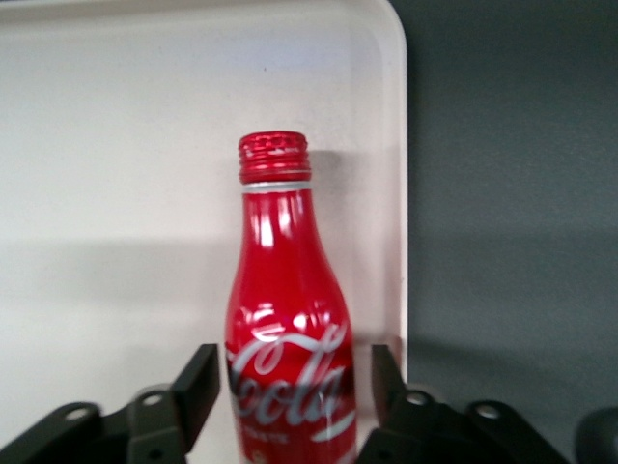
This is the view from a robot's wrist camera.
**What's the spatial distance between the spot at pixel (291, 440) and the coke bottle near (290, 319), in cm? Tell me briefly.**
Somewhere around 4.5 cm.

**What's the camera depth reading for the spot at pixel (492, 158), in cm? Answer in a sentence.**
Its depth is about 17.1 cm.

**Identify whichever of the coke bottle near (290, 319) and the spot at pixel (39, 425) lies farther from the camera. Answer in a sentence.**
It's the coke bottle near (290, 319).

